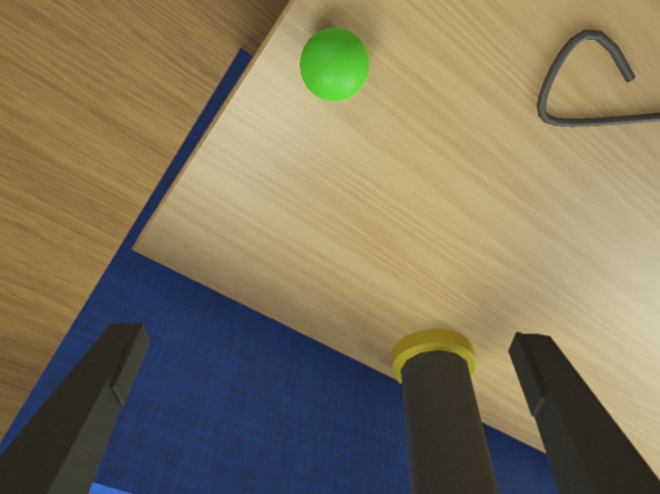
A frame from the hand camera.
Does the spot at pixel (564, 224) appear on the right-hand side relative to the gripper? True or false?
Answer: true
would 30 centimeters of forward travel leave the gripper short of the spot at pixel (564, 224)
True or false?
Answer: false
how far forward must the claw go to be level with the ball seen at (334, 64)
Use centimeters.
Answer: 17.9 centimeters
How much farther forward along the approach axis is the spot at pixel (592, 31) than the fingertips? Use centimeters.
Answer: 21.3 centimeters
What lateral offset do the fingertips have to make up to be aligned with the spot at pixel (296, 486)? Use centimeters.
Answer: 2.9 centimeters to the left
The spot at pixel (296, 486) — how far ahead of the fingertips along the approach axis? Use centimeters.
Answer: 9.4 centimeters
